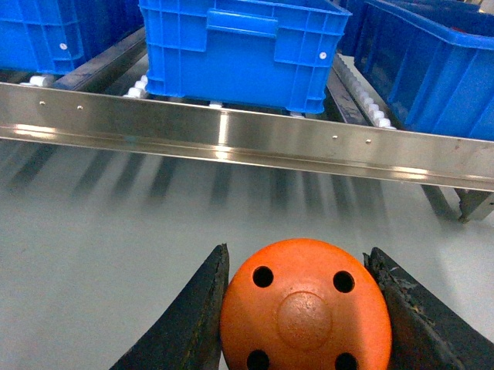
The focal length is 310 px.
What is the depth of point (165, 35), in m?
0.48
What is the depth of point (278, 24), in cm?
46.9
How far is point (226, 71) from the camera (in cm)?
51.9
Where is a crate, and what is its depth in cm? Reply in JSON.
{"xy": [241, 52], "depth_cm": 49.9}
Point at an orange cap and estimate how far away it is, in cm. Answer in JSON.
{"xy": [304, 307], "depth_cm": 7.4}
